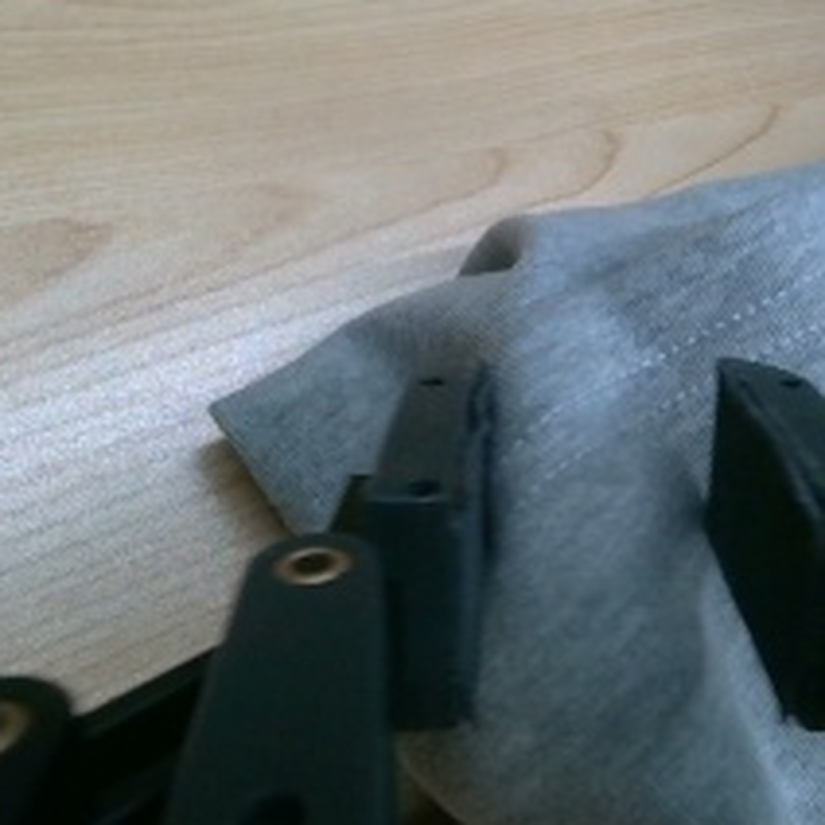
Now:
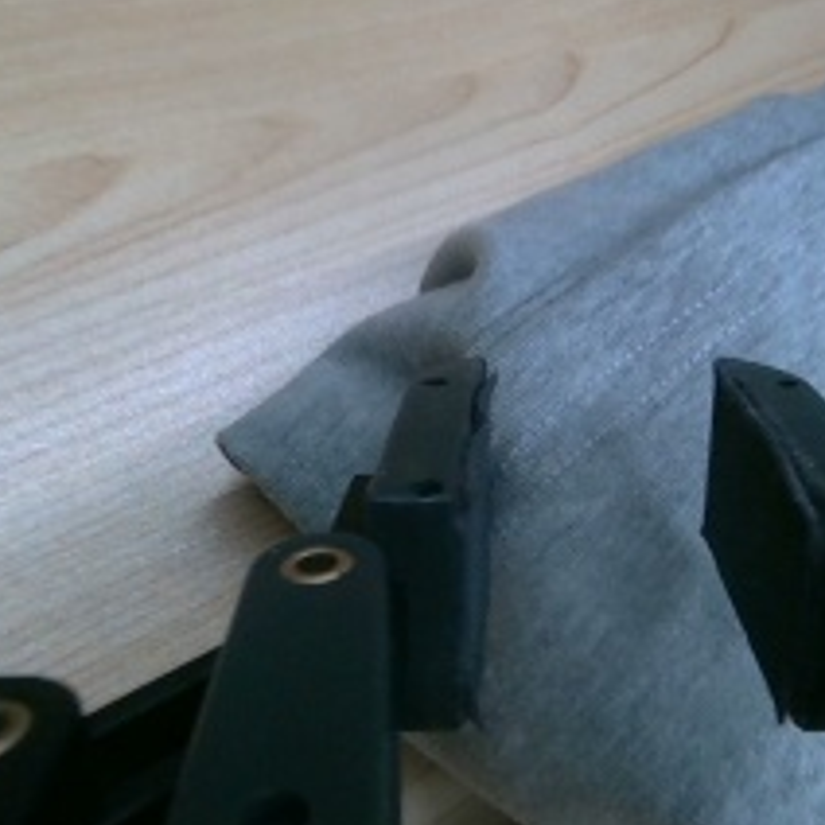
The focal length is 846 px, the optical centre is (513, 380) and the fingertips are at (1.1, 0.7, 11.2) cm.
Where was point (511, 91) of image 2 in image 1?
[546, 169]
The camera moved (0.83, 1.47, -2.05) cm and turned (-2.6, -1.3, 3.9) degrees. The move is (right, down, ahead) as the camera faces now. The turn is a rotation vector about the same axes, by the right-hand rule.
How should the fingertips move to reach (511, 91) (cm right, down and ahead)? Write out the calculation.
Match in image 1: (546, 169)
Lens distortion: small
With the camera's turn undone = (546, 169) rotated by (2.6, 1.3, -3.9) degrees = (550, 125)
Disparity in x = 550 - 511 = 39 px
Pixels from centre = 550 - 513 = 37 px
Depth = (focal length * move right - pixels from centre * move ahead) / disparity = (846 * 0.83 - 37 * (-2.05)) / 39 = (702.18 - (-75.85)) / 39 = 778.03 / 39 = 19.9 cm
Right of the camera = (x - centre x) * depth / focal length = (511 - 513) * 19.9 / 846 = 0.0 cm
Down from the camera = (y - centre y) * depth / focal length = (91 - 380) * 19.9 / 846 = -6.8 cm
Offset = (right, down, depth) - fingertips = (0.0, -6.8, 19.9) - (1.1, 0.7, 11.2) = (-1.1, -7.5, 8.7) cm
Between the fingers? no
